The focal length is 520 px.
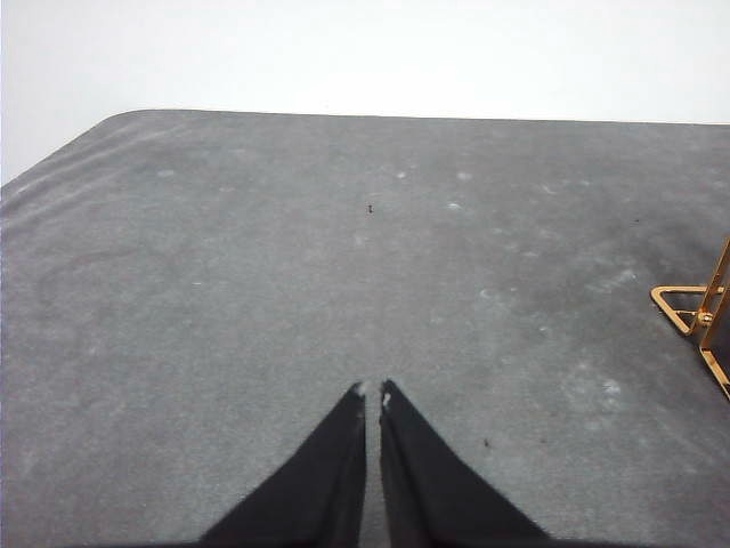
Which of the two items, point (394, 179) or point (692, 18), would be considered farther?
point (692, 18)

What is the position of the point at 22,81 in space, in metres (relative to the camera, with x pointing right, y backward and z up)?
(-0.468, -0.689, 0.257)

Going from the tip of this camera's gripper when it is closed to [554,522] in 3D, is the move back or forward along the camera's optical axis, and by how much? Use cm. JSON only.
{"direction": "forward", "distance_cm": 10.0}

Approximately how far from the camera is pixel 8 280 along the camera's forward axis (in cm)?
36.5

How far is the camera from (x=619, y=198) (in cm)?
49.6

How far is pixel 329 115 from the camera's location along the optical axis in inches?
27.71

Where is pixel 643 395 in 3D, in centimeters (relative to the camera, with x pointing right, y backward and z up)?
(14.8, -28.5, -6.6)

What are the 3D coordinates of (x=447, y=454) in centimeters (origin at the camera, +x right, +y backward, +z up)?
(1.3, -8.8, -3.1)

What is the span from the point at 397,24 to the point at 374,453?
0.553 meters

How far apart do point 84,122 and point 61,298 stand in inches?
18.57

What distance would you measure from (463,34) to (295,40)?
0.209m

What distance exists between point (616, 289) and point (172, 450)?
11.91 inches

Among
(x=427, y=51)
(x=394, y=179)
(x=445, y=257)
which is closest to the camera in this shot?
(x=445, y=257)

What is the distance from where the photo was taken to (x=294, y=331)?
32.4 cm

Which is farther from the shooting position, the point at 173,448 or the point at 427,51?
the point at 427,51

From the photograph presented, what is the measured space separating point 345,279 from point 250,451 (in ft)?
0.503

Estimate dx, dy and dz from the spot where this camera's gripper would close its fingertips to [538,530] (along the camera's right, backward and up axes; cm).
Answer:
(2.1, 5.3, -0.5)

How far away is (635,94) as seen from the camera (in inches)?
26.48

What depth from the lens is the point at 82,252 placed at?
397 millimetres

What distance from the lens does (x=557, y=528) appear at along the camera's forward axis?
0.725ft

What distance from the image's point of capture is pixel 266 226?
0.437m

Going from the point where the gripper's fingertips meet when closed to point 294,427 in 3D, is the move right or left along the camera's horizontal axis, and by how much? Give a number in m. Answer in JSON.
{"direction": "left", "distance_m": 0.041}

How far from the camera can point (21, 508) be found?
0.223 meters

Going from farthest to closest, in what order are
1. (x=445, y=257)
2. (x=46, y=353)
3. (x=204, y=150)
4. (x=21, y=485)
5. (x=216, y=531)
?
(x=204, y=150) > (x=445, y=257) > (x=46, y=353) > (x=21, y=485) > (x=216, y=531)

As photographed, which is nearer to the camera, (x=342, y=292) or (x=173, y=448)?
(x=173, y=448)

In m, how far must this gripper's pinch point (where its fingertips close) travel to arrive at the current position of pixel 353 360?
0.182

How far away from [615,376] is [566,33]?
0.500m
